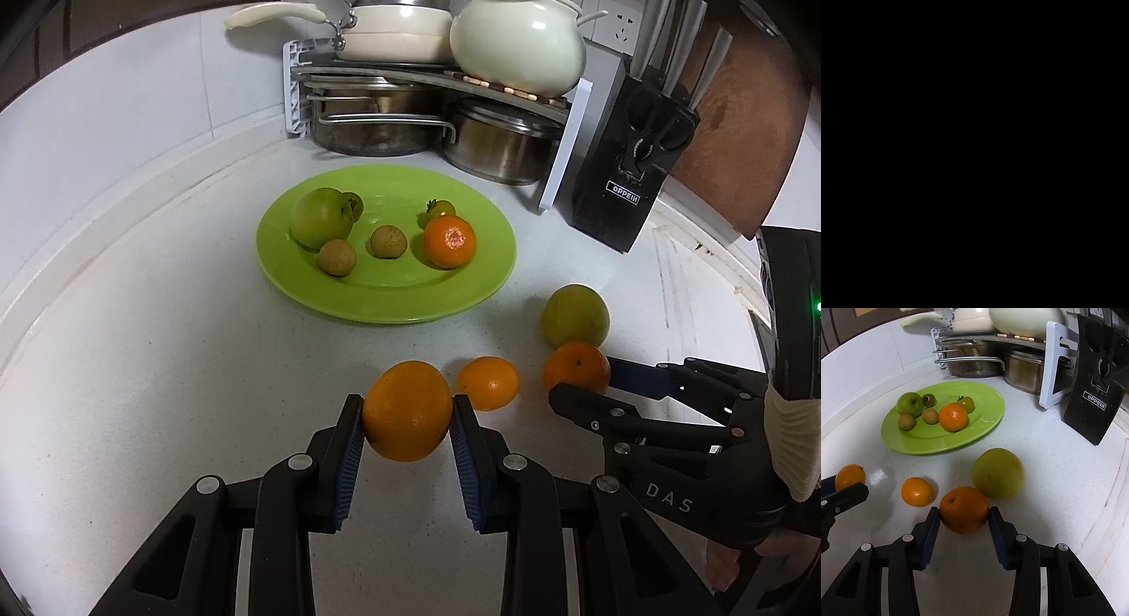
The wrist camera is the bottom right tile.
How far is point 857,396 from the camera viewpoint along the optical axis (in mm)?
322

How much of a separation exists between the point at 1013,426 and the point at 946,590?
0.750ft

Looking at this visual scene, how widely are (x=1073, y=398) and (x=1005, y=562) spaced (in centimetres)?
24.7

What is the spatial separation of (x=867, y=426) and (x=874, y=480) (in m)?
0.184

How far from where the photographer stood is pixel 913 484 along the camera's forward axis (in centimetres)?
13.6

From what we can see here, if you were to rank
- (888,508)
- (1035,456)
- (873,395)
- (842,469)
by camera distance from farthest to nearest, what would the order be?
(873,395) → (1035,456) → (888,508) → (842,469)

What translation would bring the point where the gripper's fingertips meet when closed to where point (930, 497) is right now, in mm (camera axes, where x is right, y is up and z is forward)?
(-36, 9, 11)

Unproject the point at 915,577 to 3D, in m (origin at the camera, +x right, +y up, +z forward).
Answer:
(-0.056, -0.112, 0.100)

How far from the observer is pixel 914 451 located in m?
0.174

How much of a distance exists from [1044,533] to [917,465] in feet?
0.568

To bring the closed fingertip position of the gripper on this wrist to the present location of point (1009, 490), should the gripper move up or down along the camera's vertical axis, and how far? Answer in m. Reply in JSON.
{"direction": "up", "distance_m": 0.020}

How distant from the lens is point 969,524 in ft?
0.336

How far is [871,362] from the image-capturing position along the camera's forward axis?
289mm

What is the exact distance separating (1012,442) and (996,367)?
26.6 cm

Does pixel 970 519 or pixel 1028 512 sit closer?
pixel 970 519

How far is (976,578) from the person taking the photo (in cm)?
10.1

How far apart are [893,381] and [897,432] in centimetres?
30.4

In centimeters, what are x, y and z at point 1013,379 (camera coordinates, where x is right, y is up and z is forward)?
(9.2, 18.9, 29.0)

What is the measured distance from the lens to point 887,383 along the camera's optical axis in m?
0.362

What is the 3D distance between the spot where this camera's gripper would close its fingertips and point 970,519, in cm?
2.5

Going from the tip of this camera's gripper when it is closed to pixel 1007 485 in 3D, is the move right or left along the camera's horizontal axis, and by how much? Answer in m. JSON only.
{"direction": "right", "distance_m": 0.035}

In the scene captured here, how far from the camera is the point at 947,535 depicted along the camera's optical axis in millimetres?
128

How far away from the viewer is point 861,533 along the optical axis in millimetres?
125

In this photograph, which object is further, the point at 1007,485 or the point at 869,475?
the point at 869,475

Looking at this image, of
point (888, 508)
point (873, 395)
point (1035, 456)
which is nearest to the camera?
point (888, 508)

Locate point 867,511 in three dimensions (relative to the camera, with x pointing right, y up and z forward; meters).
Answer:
(-0.140, -0.063, 0.144)
